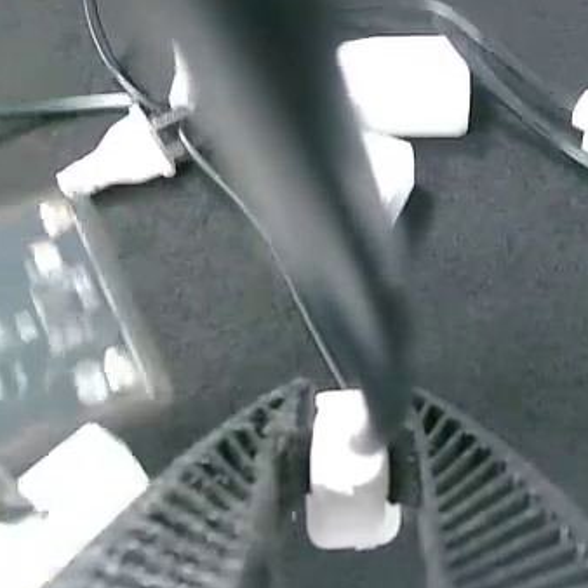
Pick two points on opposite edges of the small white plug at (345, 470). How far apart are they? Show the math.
Actual size: about 1.2 cm
Opposite edges: (310, 470), (388, 470)
Apparent size = 388 - 310 = 78 px
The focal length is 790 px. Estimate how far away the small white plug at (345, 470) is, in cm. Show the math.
Depth = focal length * actual size / apparent size = 790 * 1.2 / 78 = 12.2 cm
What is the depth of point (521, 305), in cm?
25.4
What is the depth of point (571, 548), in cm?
9.0
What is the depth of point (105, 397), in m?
0.253
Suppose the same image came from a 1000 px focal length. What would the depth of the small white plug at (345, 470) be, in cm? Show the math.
Depth = focal length * actual size / apparent size = 1000 * 1.2 / 78 = 15.4 cm
